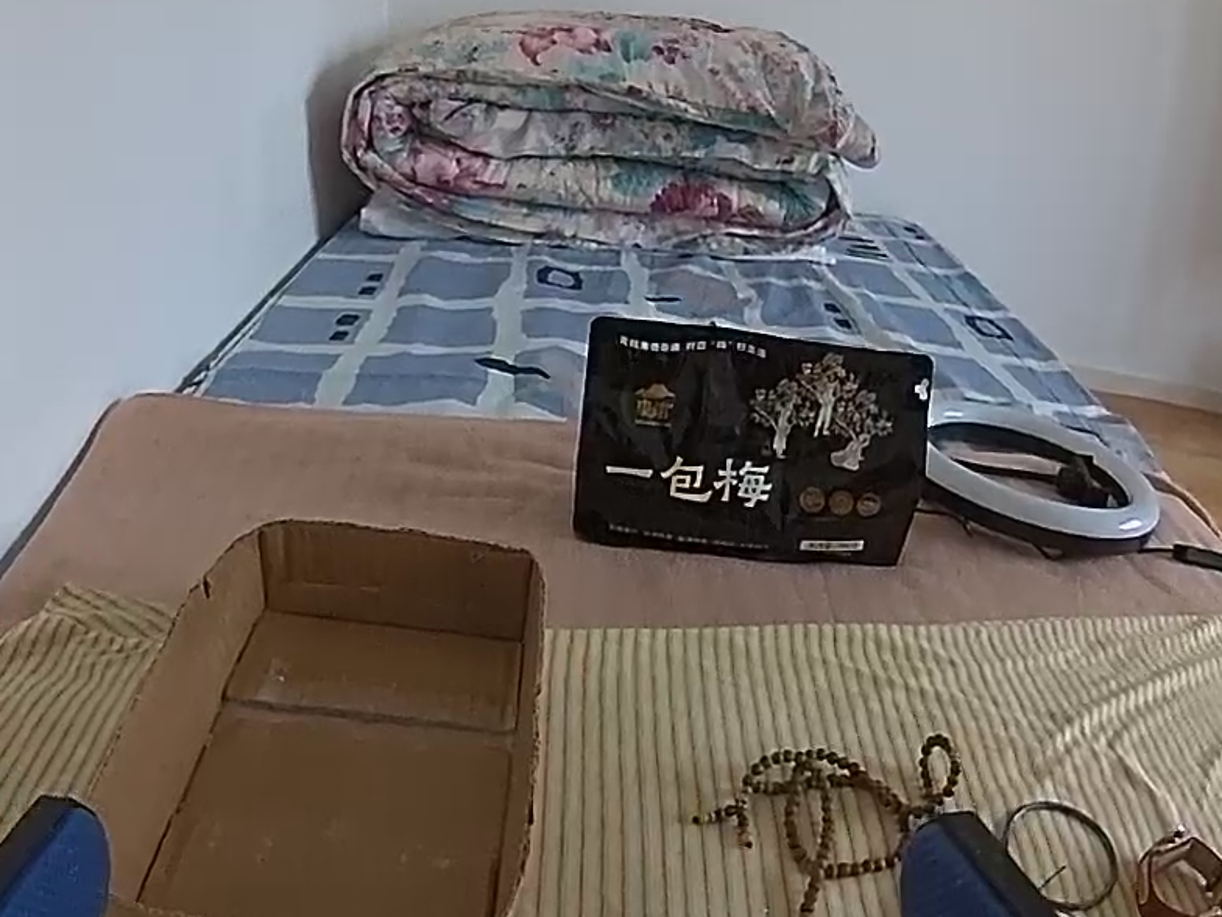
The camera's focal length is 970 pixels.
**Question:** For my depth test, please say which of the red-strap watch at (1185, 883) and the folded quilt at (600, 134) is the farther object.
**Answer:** The folded quilt.

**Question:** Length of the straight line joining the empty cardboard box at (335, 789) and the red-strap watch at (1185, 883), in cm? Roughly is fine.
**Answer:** 45 cm.

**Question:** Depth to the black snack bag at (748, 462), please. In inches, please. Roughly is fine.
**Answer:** 24 in.

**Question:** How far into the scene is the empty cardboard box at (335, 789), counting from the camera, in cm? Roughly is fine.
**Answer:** 45 cm.

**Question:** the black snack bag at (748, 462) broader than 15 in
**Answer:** No.

